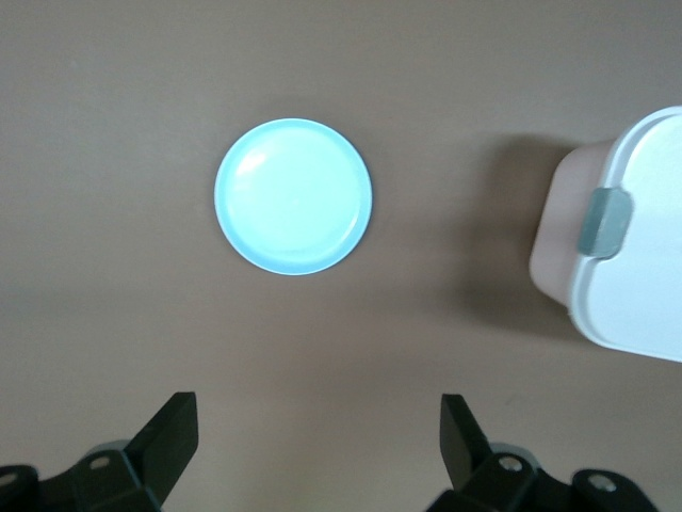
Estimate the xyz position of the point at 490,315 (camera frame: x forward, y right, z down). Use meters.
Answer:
(0.559, 0.198, 0.074)

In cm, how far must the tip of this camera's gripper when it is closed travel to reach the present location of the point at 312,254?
36.3

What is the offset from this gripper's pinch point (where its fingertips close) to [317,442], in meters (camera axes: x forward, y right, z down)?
(0.413, -0.028, 0.192)

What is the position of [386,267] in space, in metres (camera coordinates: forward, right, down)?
(0.536, 0.054, 0.008)

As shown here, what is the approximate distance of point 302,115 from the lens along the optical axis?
49.3 centimetres

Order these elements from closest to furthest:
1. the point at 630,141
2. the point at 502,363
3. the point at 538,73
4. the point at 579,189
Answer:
the point at 630,141 → the point at 579,189 → the point at 538,73 → the point at 502,363

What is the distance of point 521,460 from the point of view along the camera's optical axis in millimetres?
106

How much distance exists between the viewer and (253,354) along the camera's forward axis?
546mm

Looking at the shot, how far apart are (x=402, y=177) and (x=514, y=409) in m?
0.367

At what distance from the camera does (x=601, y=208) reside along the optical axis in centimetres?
38.2

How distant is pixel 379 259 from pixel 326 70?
0.237 meters

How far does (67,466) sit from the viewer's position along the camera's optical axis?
559 millimetres

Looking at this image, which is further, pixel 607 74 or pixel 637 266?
pixel 607 74

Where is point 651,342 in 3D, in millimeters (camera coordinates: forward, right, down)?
(413, 310, 83)

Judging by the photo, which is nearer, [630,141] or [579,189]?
[630,141]

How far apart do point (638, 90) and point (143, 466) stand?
2.119 feet

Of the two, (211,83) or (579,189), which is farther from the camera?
(211,83)

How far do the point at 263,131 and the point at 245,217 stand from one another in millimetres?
103

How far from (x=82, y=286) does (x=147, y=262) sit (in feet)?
0.287

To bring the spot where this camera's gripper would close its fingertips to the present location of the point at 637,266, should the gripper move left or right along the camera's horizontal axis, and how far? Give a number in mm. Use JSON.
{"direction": "right", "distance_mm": 292}

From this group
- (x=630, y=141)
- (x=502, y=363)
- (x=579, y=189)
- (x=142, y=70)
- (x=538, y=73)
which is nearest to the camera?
(x=630, y=141)

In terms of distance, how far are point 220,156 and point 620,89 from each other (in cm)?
50.5

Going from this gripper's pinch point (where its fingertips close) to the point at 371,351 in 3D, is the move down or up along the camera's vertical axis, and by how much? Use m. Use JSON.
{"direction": "down", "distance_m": 0.060}

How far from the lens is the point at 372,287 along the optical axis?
1.771 ft

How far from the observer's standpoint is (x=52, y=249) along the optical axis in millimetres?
503

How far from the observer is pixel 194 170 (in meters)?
0.497

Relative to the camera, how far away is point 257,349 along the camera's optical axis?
0.545 metres
